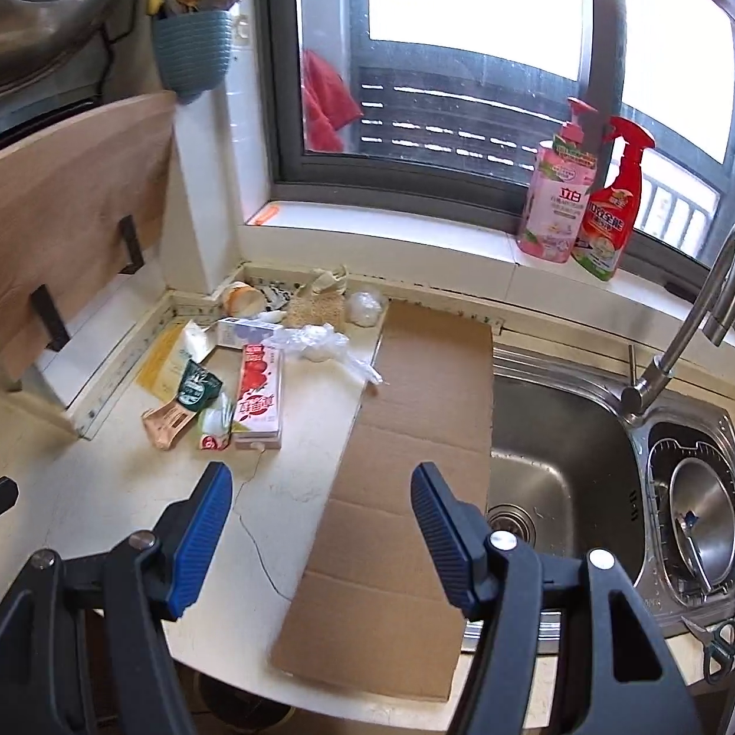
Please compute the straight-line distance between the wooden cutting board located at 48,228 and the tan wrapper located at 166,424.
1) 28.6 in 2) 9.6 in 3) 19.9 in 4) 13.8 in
2) 9.6 in
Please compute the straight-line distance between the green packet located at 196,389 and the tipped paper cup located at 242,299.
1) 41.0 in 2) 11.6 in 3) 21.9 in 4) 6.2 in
4) 6.2 in
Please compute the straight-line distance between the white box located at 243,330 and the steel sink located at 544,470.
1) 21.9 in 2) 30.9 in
1) 21.9 in
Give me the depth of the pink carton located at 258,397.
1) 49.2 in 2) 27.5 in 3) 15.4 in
3) 15.4 in
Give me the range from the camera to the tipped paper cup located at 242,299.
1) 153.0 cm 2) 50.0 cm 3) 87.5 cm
2) 50.0 cm
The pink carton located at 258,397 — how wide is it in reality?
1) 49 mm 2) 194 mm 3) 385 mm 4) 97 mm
1) 49 mm
